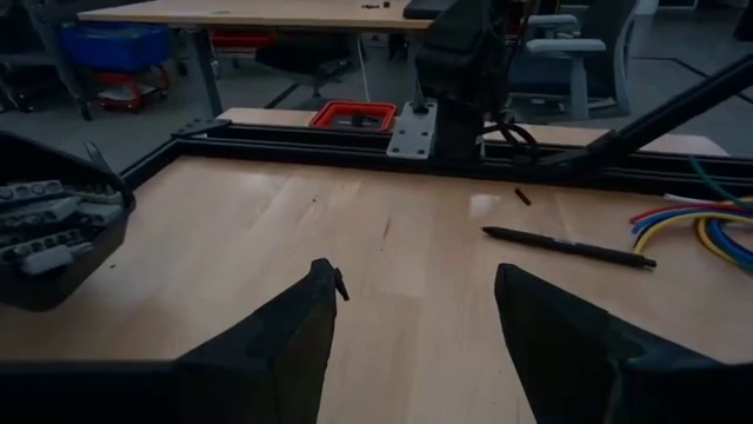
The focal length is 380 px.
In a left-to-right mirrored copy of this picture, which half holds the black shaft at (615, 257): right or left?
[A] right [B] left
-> [B]
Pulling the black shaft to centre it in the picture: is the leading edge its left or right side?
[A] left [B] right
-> [A]
